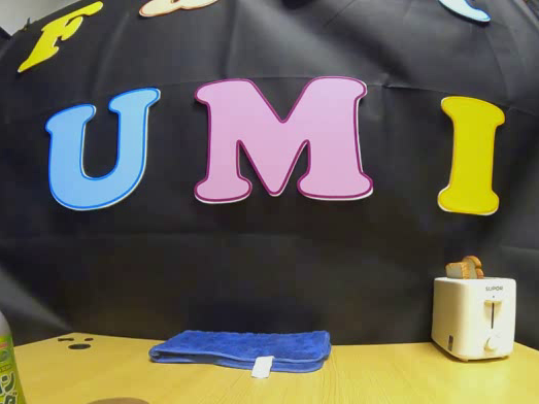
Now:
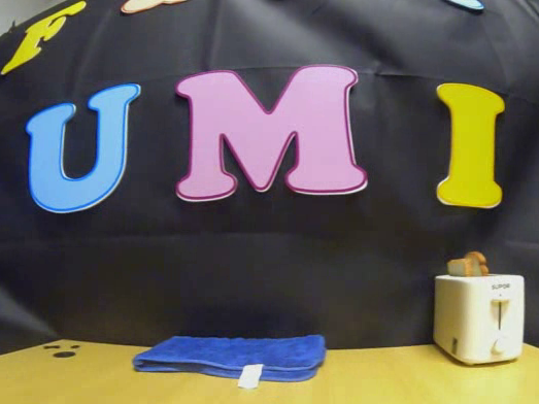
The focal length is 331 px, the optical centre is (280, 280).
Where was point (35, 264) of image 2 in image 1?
[52, 259]
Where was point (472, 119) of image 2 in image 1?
[473, 130]
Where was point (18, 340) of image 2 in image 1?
[32, 332]
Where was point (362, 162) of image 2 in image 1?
[369, 170]
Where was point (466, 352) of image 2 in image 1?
[461, 349]
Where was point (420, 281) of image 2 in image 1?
[420, 283]
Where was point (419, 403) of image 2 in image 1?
[417, 392]
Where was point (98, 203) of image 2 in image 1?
[117, 202]
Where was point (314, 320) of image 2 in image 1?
[319, 317]
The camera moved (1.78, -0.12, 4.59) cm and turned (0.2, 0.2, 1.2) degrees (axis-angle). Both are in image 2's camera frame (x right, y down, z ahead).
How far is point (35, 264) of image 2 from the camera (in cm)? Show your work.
Same point in image 1: (52, 259)
Lens distortion: too large to triangulate
Estimated depth: about 64.7 cm
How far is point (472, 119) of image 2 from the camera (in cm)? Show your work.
Same point in image 1: (473, 130)
Lens distortion: too large to triangulate
Estimated depth: about 52.0 cm
